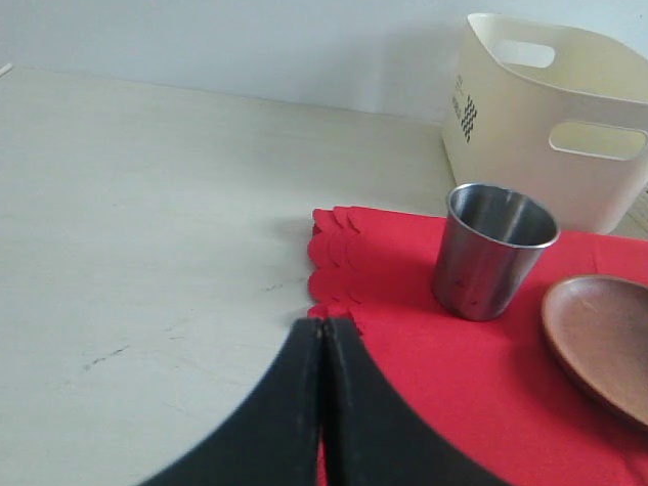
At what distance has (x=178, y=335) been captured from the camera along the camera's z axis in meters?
0.324

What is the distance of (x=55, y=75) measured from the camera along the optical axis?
623 millimetres

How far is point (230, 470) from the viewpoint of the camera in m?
0.062

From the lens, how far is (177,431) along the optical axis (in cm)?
27.4

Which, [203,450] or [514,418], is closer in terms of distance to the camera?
[203,450]

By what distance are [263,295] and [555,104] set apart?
263mm

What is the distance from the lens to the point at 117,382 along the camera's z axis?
0.293 metres

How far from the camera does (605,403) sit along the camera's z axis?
11.61 inches

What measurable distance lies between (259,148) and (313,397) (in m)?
0.474

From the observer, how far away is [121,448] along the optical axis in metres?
0.263

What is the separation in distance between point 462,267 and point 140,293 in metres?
0.218

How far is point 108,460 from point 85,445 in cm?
1.5

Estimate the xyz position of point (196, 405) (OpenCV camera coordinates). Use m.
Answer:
(-0.071, 0.090, 0.286)

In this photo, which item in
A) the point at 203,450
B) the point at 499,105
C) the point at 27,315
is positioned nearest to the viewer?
the point at 203,450

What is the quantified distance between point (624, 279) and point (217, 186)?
0.344 metres

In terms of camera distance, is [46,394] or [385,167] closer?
[46,394]

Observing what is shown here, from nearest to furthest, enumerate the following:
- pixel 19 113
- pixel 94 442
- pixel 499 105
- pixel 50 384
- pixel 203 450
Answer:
pixel 203 450 → pixel 94 442 → pixel 50 384 → pixel 499 105 → pixel 19 113

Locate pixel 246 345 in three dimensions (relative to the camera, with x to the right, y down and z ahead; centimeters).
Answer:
(-4.9, 6.5, 32.4)

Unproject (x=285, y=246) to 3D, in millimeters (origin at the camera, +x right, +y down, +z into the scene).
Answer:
(-32, 2, 410)

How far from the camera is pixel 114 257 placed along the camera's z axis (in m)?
0.374

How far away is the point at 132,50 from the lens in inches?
24.22

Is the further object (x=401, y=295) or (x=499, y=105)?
(x=499, y=105)

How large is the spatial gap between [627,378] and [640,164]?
0.179m
